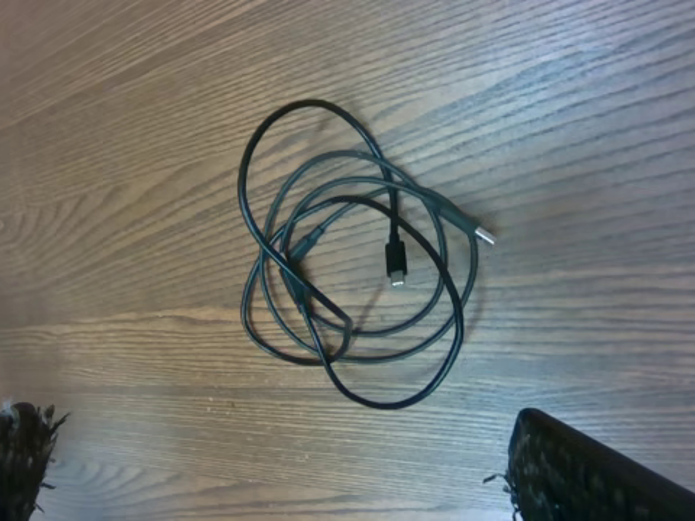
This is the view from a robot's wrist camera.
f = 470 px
- how much further forward from the fingertips to the small plug @ (396, 253)
A. 0.207 metres
B. 0.364 metres
- A
- Find the left/right offset of the small plug @ (396, 253) relative to the tips of the gripper.
A. 0.071 metres to the left
B. 0.071 metres to the right
- B
